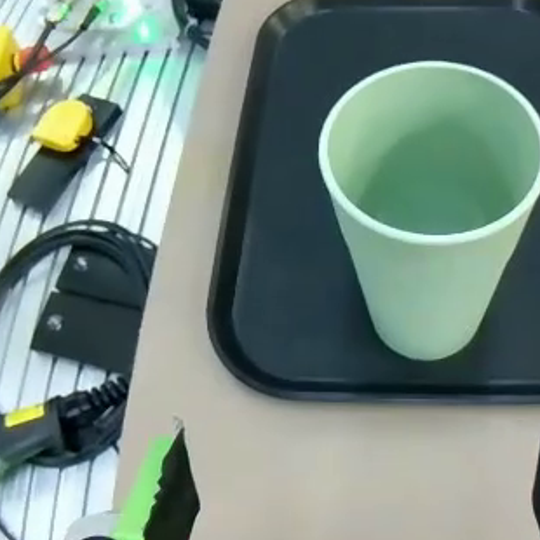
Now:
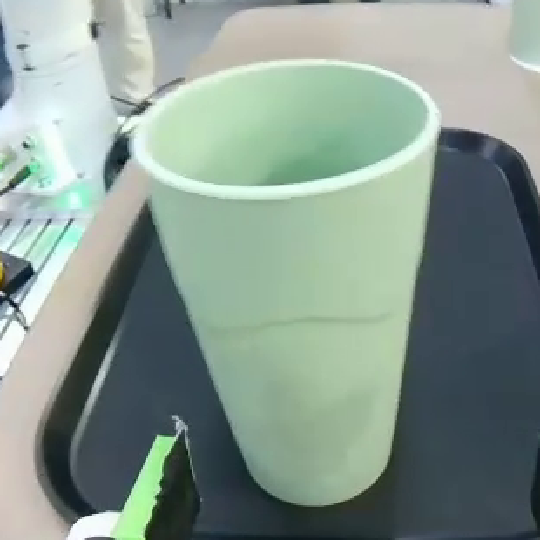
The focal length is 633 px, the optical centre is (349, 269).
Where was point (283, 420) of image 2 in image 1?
[419, 322]
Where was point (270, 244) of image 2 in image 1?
[440, 259]
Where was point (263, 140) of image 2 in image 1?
[403, 119]
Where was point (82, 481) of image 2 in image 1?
[246, 345]
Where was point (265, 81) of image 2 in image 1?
[406, 79]
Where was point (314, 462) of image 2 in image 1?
[435, 339]
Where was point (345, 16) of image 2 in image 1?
out of view
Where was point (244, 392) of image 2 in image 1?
[394, 308]
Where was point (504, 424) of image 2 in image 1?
out of view
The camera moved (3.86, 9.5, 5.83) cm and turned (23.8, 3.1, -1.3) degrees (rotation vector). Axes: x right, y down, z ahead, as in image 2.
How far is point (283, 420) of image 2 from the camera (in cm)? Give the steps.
In image 1: (419, 322)
Lens distortion: small
Without the rotation = (419, 322) rotated by (-23.8, -3.1, 1.3) degrees = (386, 614)
Parallax in y = 614 − 420 = 194 px
Pixels from centre = 614 − 269 = 345 px
Depth = (focal length × move down − pixels from centre × move ahead) / parallax = (633 × 9.5 − 345 × 5.83) / 194 = (6013.5 − 2011.35) / 194 = 4002.15 / 194 = 20.6 cm
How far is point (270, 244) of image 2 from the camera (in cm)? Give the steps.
In image 1: (440, 259)
Lens distortion: small
Without the rotation = (440, 259) rotated by (-23.8, -3.1, 1.3) degrees = (408, 537)
Parallax in y = 537 − 244 = 293 px
Pixels from centre = 537 − 269 = 268 px
Depth = (focal length × move down − pixels from centre × move ahead) / parallax = (633 × 9.5 − 268 × 5.83) / 293 = (6013.5 − 1562.44) / 293 = 4451.06 / 293 = 15.2 cm
